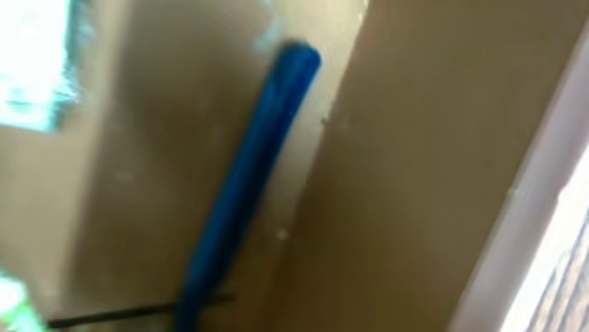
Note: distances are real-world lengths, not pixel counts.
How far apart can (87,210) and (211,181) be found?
0.04m

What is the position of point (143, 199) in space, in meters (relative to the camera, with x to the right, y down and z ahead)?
(-0.050, 0.011, 0.187)

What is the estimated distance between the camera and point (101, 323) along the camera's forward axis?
0.647 ft

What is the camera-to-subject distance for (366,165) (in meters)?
0.17

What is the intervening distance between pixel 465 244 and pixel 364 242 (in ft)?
0.14

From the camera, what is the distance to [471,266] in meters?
0.12

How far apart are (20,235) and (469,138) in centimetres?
13.8

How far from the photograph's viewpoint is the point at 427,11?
155 millimetres

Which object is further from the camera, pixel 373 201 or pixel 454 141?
pixel 373 201

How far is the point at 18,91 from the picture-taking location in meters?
0.14

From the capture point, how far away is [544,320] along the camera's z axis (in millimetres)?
249

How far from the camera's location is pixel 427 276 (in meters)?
0.13

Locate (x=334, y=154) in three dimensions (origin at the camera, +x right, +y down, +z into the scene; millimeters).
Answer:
(11, -4, 188)

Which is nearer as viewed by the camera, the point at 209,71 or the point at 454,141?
the point at 454,141

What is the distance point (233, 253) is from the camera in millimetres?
202

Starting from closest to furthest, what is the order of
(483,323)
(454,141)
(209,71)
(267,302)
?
(483,323) < (454,141) < (209,71) < (267,302)

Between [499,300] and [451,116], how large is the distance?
4.3 centimetres

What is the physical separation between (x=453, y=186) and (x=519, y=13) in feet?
0.12

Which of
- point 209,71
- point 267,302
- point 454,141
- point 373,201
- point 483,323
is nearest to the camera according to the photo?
point 483,323

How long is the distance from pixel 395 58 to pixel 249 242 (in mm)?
79

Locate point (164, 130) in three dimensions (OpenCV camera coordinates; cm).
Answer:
(-4.1, -1.1, 18.2)

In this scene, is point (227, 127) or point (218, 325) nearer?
point (227, 127)

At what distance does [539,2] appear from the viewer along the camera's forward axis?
0.12 m
